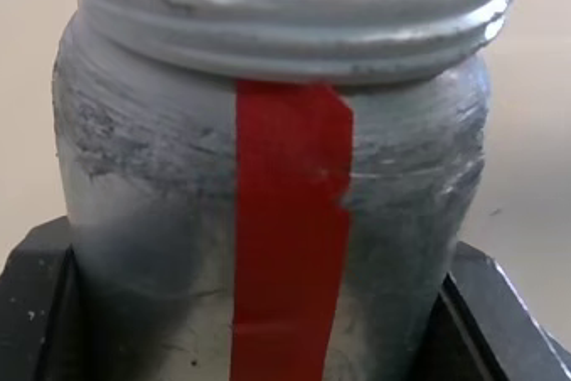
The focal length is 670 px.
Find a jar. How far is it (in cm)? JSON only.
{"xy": [272, 88], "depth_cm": 5.6}
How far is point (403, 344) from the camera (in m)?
0.071
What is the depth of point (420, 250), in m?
0.063
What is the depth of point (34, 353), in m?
0.064
